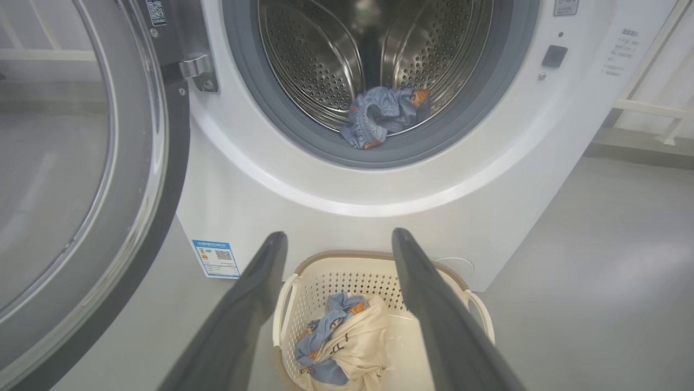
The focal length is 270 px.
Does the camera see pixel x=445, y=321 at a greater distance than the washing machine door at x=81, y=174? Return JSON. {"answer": false}
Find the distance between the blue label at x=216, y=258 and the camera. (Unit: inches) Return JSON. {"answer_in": 19.7}
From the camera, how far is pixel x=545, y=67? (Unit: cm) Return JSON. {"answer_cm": 29.9}
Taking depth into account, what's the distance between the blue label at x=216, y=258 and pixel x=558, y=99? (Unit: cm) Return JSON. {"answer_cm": 58.8}
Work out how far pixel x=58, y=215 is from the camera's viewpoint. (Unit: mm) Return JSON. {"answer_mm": 185}
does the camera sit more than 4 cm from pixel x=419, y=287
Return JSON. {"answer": true}
